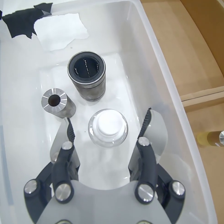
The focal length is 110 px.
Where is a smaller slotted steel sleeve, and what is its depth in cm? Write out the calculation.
Location: (58, 103)
Edges: (53, 114), (64, 91)
Apparent span = sqrt((64 - 53)^2 + (114 - 91)^2) = 25 px
True span ≈ 3.6 cm
Depth = focal length * true span / apparent span = 110 * 3.6 / 25 = 15.8 cm
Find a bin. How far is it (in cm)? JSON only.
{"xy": [168, 75], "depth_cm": 11.8}
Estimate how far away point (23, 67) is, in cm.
18.4
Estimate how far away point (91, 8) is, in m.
0.139
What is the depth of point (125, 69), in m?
0.217
